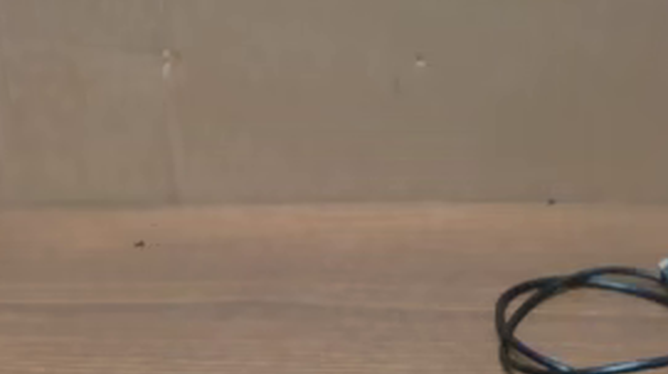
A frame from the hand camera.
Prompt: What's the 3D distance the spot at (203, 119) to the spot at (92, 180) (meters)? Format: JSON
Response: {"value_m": 0.111}

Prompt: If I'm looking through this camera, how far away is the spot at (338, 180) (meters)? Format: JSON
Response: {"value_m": 0.639}

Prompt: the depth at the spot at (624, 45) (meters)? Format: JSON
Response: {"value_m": 0.583}

